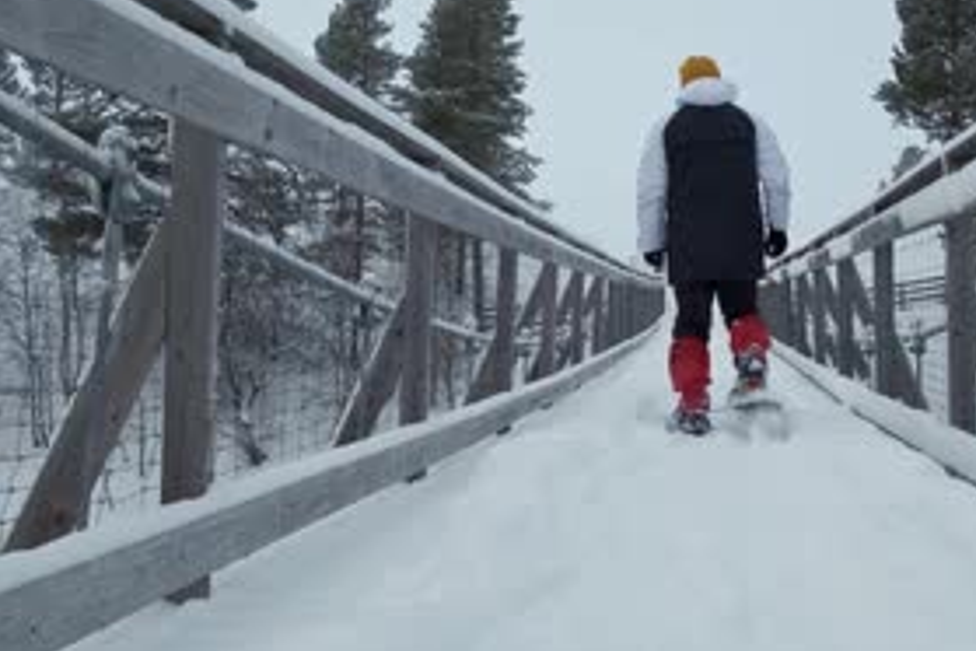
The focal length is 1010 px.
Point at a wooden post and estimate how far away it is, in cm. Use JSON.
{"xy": [190, 320], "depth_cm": 245.9}
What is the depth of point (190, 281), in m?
2.454
